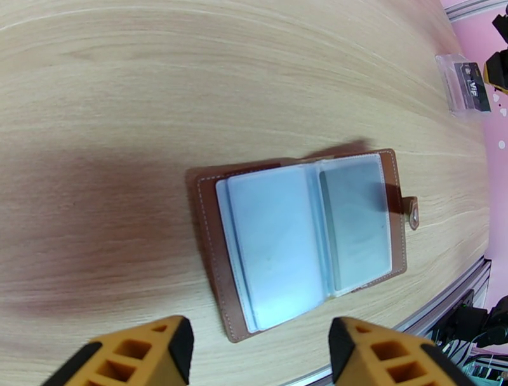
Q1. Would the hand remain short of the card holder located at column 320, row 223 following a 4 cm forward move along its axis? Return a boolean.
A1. true

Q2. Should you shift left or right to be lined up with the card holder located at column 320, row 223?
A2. right

